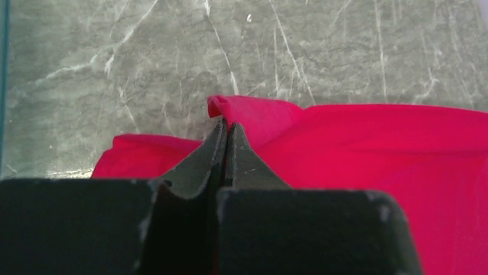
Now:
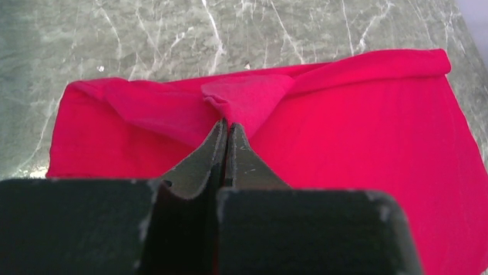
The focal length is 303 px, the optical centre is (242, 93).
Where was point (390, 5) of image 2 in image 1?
[434, 80]
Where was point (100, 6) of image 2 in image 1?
[125, 103]
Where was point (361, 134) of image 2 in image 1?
hidden
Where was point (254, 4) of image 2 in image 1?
[289, 90]
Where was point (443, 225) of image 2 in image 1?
out of view
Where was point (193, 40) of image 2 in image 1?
hidden
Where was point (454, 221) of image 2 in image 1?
out of view
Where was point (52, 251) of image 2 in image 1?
on the gripper
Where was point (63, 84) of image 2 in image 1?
hidden
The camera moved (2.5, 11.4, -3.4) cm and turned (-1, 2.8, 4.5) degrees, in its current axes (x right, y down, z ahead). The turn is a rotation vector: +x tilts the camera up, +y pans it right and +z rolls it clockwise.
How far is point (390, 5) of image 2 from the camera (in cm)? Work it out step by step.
Match in image 1: (434, 80)
Lens distortion: small
With the camera's turn undone = (434, 80) rotated by (1, -2.8, -4.5) degrees = (412, 61)
Parallax in y = 61 - 5 = 56 px
Pixels from centre = 61 - 93 = -32 px
Depth = (focal length * move down - pixels from centre * move ahead) / parallax = (303 * 11.4 - (-32) * (-3.4)) / 56 = (3454.2 - 108.8) / 56 = 3345.4 / 56 = 59.7 cm
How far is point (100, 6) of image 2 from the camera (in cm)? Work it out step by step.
Match in image 1: (125, 103)
Lens distortion: small
With the camera's turn undone = (125, 103) rotated by (1, -2.8, -4.5) degrees = (109, 108)
Parallax in y = 108 - 6 = 102 px
Pixels from centre = 108 - 93 = 15 px
Depth = (focal length * move down - pixels from centre * move ahead) / parallax = (303 * 11.4 - 15 * (-3.4)) / 102 = (3454.2 - (-51)) / 102 = 3505.2 / 102 = 34.4 cm
